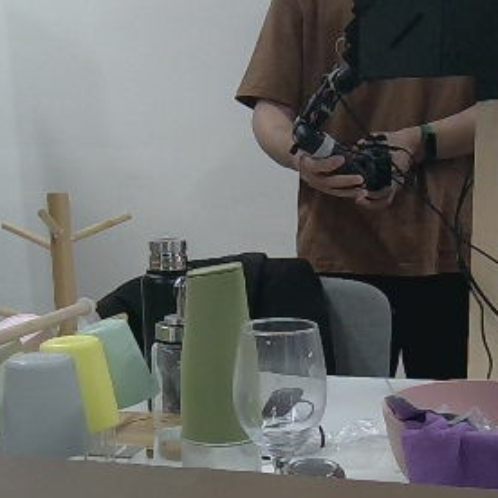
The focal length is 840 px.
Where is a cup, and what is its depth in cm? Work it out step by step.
Position in the image: (42, 414)
Edges: (4, 405), (82, 405)
Span in pixels = 82 - 4 = 78 px
True span ≈ 6.3 cm
Distance = focal length · true span / span in pixels = 840 · 6.3 / 78 = 67.8 cm
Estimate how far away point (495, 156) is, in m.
1.092
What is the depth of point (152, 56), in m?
2.505
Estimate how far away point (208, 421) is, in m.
0.719
